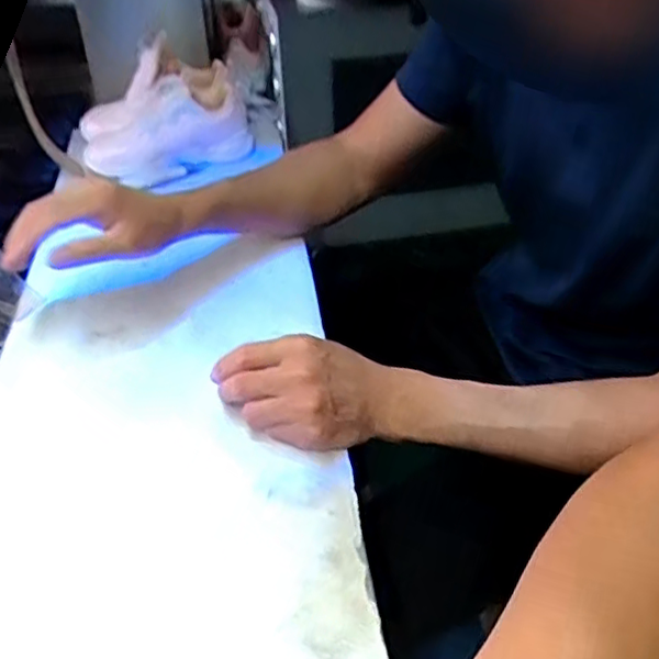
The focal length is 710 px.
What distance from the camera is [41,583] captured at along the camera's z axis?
475 millimetres

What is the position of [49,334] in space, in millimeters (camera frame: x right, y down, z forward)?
(-263, 5, 666)

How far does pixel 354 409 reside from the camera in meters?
0.54

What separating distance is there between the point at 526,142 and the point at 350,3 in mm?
954

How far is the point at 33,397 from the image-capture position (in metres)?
0.60

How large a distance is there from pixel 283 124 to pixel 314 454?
1268 millimetres

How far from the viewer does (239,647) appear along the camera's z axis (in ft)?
1.39

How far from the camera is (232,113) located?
91.3 centimetres

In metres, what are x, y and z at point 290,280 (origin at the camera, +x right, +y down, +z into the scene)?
(-0.039, -0.049, 0.708)

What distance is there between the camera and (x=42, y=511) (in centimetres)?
51.6

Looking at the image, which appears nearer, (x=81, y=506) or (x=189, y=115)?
(x=81, y=506)

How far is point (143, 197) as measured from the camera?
0.61 m

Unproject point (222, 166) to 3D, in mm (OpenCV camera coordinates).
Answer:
(-137, -209, 907)

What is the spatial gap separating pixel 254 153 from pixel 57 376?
444 millimetres

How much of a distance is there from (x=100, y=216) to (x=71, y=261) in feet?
0.16

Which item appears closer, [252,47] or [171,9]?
[171,9]

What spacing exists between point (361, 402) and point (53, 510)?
24.1cm

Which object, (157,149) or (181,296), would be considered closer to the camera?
(181,296)

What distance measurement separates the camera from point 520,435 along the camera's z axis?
0.53 m

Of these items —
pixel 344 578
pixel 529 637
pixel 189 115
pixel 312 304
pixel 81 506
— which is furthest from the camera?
pixel 189 115

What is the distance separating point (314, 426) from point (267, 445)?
0.164 ft

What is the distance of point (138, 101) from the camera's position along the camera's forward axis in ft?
2.98

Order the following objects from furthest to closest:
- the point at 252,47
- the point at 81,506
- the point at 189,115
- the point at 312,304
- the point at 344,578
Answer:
the point at 252,47
the point at 189,115
the point at 312,304
the point at 81,506
the point at 344,578
